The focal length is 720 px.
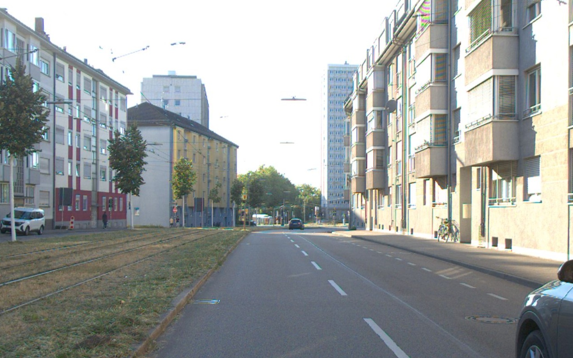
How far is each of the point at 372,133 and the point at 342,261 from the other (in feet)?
105

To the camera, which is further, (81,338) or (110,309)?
(110,309)

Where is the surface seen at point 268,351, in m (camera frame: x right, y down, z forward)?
(-0.20, 1.82, 7.93)

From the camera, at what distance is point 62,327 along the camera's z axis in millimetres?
8644

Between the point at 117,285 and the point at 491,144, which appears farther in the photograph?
the point at 491,144

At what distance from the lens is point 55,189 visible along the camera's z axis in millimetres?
66063

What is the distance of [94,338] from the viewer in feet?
23.7

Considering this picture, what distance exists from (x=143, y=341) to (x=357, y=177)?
2198 inches

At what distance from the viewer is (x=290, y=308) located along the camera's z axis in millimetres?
11324

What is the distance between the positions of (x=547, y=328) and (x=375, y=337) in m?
3.99

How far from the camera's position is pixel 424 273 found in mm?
18169

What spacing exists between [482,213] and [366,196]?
34.3m

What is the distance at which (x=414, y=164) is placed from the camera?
1663 inches

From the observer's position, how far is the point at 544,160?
21.8 m

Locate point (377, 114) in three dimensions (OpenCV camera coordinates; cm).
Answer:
(664, -446, 5314)

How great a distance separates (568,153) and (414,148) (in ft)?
55.7

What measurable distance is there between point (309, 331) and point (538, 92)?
54.1ft

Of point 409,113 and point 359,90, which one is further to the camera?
point 359,90

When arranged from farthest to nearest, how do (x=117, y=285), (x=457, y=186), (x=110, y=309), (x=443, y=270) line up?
(x=457, y=186) > (x=443, y=270) > (x=117, y=285) > (x=110, y=309)

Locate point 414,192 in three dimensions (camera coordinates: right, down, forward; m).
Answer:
(7.50, 0.78, 42.37)

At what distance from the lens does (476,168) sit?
95.9 ft

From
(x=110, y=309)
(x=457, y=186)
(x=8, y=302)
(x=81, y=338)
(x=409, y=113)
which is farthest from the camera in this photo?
(x=409, y=113)

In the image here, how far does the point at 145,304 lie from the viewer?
411 inches
